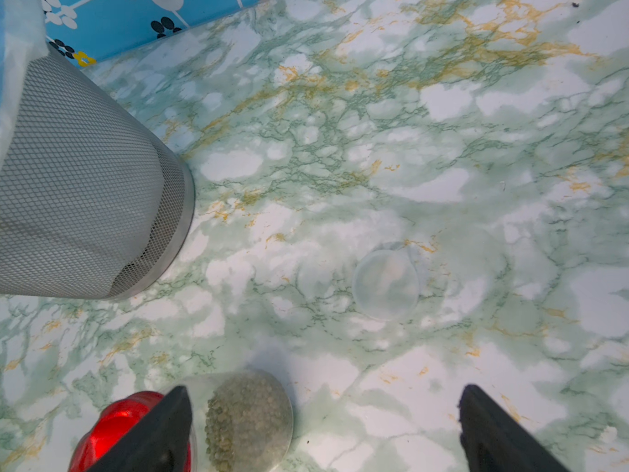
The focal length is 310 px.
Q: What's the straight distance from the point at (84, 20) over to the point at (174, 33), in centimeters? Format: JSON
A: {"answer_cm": 14.5}
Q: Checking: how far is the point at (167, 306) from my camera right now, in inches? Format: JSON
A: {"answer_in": 12.9}
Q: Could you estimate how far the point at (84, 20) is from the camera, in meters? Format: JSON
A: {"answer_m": 0.502}
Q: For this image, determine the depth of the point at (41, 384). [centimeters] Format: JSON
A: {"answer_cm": 35.1}
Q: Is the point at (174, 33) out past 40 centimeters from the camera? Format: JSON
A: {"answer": true}
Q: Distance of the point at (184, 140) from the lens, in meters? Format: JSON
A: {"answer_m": 0.397}
